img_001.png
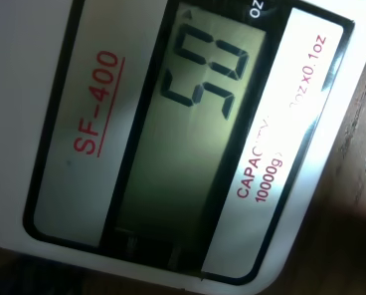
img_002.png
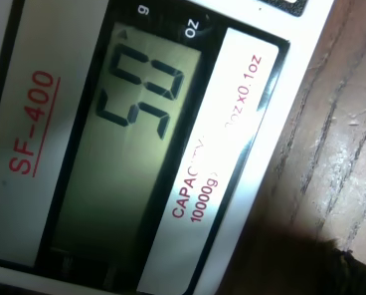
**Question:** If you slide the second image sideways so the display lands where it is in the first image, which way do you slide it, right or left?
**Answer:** right

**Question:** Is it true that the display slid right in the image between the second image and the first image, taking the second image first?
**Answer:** yes

